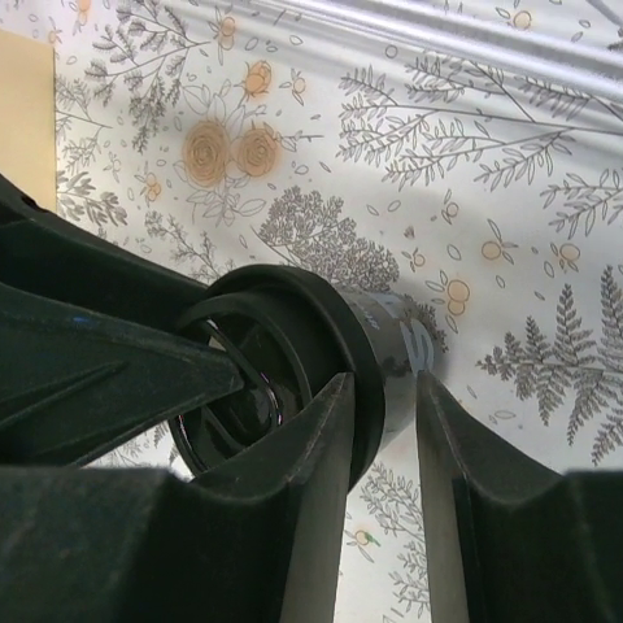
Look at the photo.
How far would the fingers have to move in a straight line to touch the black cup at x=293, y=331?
About 3.1cm.
